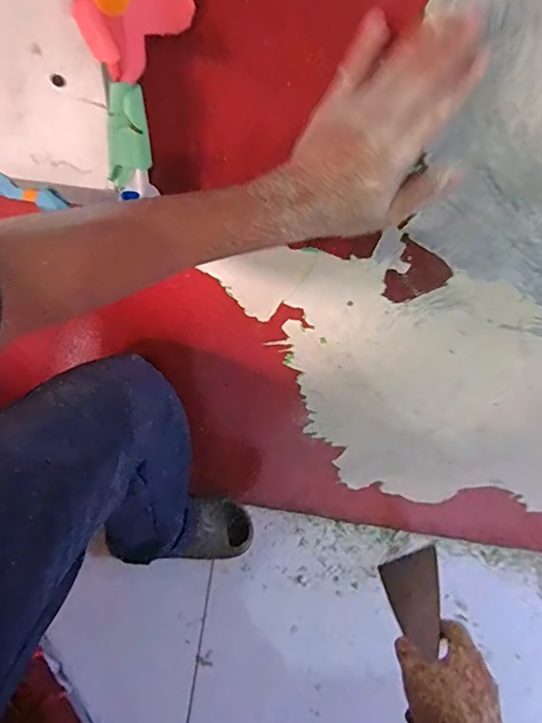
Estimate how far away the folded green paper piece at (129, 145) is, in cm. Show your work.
Endpoints: (129, 83), (129, 193)
Actual span: about 8.3 cm
Apparent span = 193 - 83 = 110 px
Focal length: about 520 px
Distance from the camera = focal length * actual span / apparent span = 520 * 8.3 / 110 = 39.2 cm
